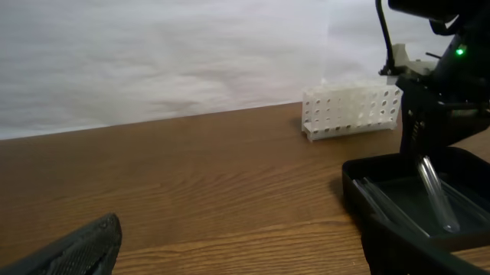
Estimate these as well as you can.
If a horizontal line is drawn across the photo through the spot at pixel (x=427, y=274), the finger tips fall above it.
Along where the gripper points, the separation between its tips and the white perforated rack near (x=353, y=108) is 37.8cm.
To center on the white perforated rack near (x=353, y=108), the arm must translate right.
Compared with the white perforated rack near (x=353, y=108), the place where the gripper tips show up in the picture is lower.
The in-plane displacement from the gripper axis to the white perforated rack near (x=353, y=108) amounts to 20.2cm to the right and 8.2cm down.
